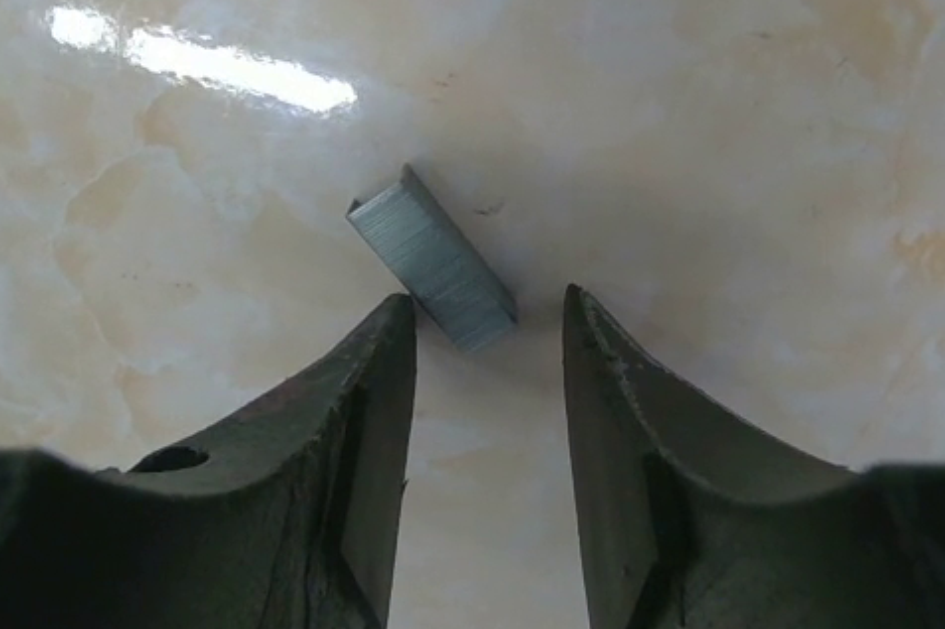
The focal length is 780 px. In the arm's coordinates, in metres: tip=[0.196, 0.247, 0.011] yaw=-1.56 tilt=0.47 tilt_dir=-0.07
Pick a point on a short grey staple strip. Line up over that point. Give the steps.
Short grey staple strip: at (404, 225)
Where the gripper would land: (488, 312)
Gap right in the picture ≈ -0.015 m
Gap up in the picture ≈ 0.019 m
Picture right, in the arm's axes = (cos(yaw), sin(yaw)) = (cos(-1.56), sin(-1.56)) = (0.011, -1.000)
Picture up, in the arm's axes = (-sin(yaw), cos(yaw)) = (1.000, 0.011)
Move = gap right × picture right + gap up × picture up = -0.015 × (0.011, -1.000) + 0.019 × (1.000, 0.011) = (0.019, 0.015) m
New position = tip + move = (0.196, 0.247) + (0.019, 0.015) = (0.215, 0.262) m
Distance to move = √(0.019² + 0.015²) = 0.024 m
Already lined up (within 0.02 m)? 0.024 ≥ 0.02, so no
